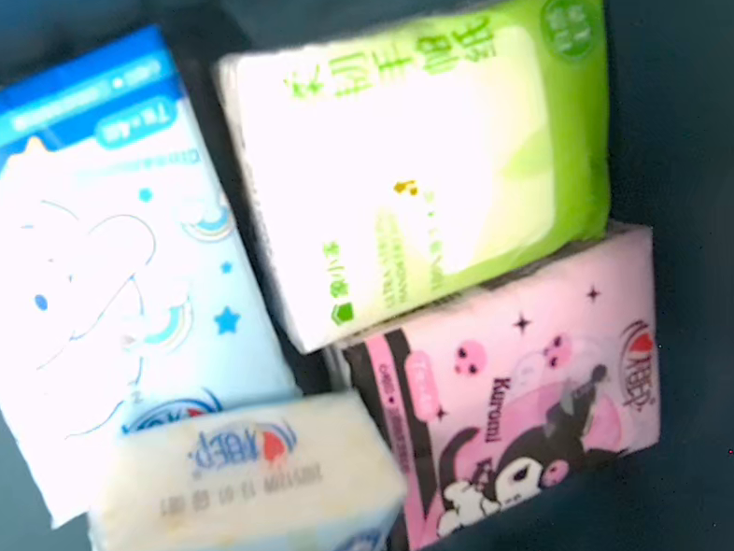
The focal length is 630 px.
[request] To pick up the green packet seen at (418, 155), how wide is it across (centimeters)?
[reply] Approximately 4.9 cm
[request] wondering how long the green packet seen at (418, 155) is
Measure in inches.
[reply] Approximately 2.9 in
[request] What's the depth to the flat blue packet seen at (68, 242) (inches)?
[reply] Approximately 4.3 in
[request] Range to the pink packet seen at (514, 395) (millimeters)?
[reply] Approximately 130 mm
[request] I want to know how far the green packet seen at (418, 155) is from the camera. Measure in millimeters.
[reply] Approximately 114 mm
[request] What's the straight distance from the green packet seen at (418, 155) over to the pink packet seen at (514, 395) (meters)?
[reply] Approximately 0.052 m
